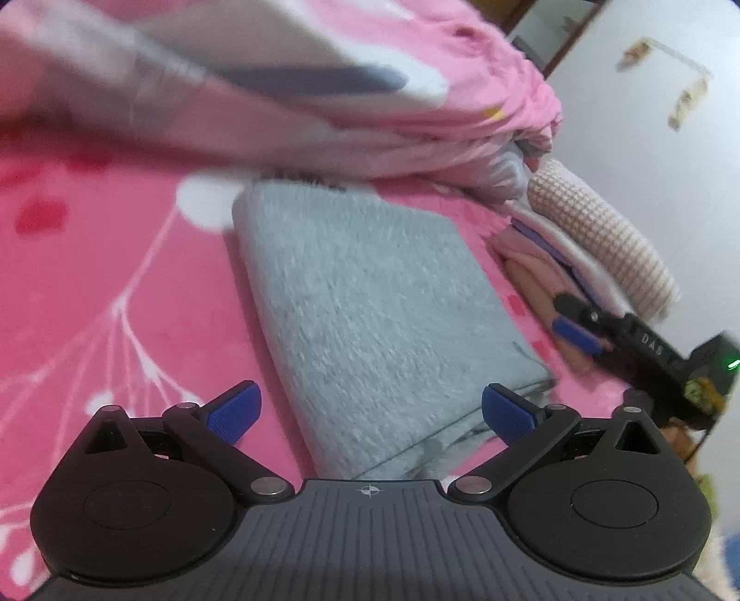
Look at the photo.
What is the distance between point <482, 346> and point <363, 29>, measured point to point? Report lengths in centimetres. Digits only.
36.4

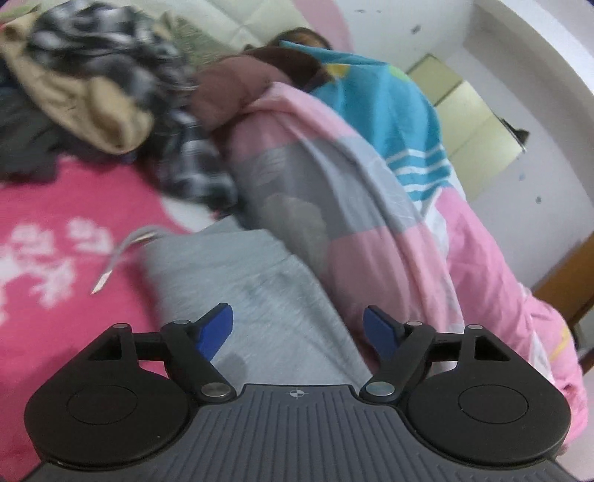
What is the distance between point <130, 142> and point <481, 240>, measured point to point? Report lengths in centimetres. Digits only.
44.4

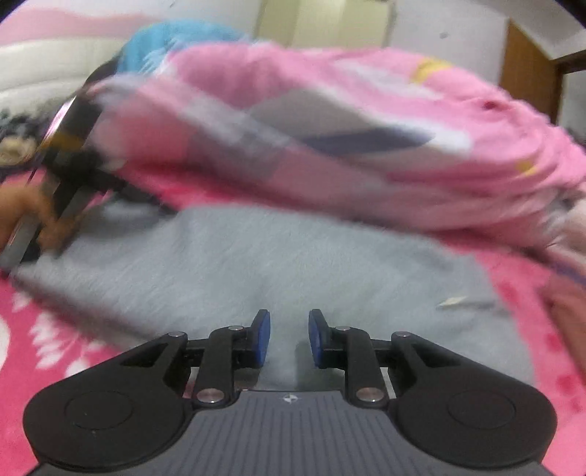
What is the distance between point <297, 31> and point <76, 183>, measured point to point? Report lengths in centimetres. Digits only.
231.7

